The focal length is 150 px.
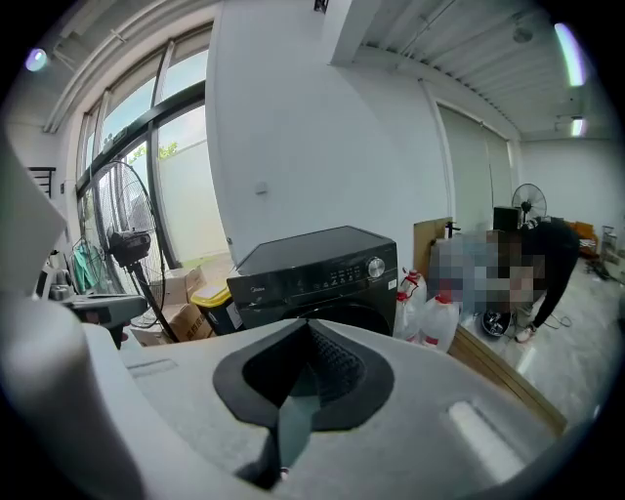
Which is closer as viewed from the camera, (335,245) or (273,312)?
(273,312)

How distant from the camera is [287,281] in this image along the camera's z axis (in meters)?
0.44

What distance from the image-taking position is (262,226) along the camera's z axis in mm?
1125

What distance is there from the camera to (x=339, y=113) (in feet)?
3.11

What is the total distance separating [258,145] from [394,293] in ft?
4.24

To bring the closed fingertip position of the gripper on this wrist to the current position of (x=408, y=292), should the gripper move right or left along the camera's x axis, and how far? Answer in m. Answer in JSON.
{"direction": "right", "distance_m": 0.530}

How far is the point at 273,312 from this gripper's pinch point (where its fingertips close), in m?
0.40

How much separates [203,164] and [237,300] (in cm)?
150.6

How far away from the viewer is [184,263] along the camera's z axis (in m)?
1.41

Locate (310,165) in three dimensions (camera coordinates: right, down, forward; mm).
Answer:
(1, -654, 1045)

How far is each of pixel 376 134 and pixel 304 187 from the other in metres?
0.81

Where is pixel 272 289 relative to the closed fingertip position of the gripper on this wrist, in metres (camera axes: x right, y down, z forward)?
(-0.107, 0.068, 0.333)

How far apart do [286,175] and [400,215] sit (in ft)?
3.51

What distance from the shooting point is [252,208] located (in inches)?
42.64

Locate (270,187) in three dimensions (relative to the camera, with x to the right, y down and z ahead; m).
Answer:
(-0.297, -0.484, 1.057)

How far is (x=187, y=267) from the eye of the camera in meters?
1.39

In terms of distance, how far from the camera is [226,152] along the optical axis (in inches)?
37.28

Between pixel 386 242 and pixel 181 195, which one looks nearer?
pixel 386 242

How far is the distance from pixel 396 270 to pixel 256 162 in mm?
1157

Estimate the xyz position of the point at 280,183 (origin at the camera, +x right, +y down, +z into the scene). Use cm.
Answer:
(-22.2, -51.3, 105.6)

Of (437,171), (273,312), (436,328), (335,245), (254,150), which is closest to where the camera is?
(273,312)

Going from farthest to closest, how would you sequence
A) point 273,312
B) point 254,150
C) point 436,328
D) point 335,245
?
point 254,150
point 436,328
point 335,245
point 273,312

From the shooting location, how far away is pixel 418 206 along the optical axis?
4.031 ft

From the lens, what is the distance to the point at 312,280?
1.442 ft

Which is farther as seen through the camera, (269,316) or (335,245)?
(335,245)

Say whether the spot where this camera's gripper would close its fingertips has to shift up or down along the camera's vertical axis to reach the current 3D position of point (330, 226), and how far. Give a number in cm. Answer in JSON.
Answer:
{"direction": "up", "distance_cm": 25.0}

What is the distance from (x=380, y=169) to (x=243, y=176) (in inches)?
44.32
